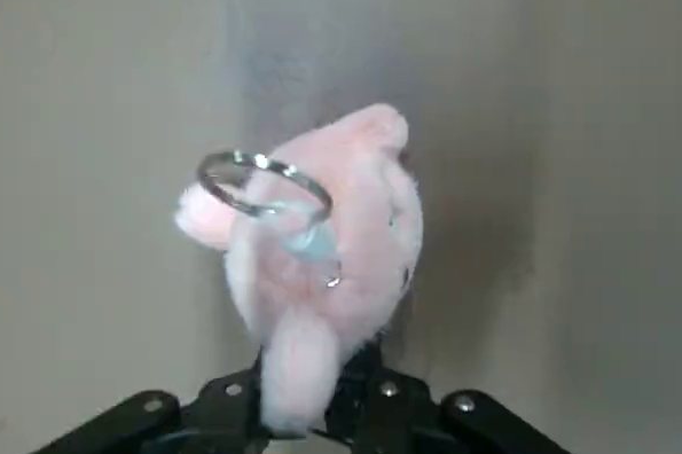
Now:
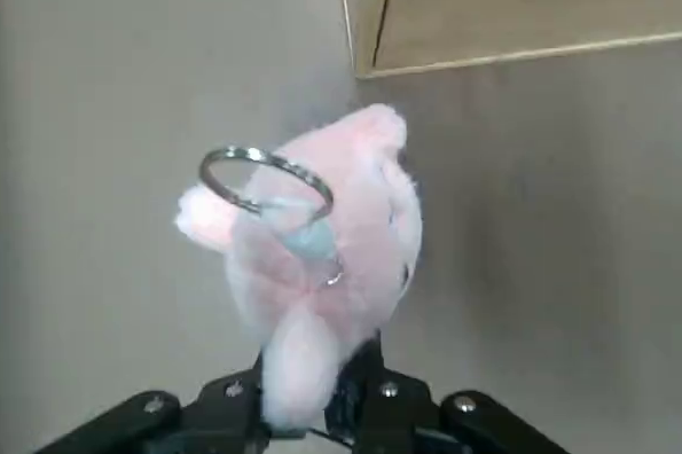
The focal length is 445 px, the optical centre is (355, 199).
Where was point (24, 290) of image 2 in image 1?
out of view
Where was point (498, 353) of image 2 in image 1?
[644, 78]
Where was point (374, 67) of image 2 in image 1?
out of view
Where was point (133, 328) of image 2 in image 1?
out of view
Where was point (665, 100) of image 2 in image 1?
out of view
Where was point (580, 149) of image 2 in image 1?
out of view
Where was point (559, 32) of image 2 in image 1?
out of view
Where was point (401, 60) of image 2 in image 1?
out of view
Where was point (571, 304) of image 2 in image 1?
out of view
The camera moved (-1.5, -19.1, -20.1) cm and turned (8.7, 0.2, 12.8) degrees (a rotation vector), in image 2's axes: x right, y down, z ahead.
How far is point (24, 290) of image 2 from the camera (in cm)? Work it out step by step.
Match in image 1: out of view, so can't triangulate
Depth by eye ≈ 39.2 cm
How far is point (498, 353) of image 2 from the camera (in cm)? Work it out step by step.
Match in image 1: (644, 78)
Lens distortion: small
Without the rotation = (644, 78) rotated by (-8.7, -0.2, -12.8) degrees = (605, 90)
Parallax in y = 90 - 353 = -263 px
Pixels from centre = 90 - 199 = -109 px
Depth = (focal length * move down - pixels from centre * move ahead) / parallax = (445 * (-19.1) - (-109) * (-20.1)) / (-263) = (-8499.5 - 2190.9) / (-263) = -10690.4 / (-263) = 40.6 cm
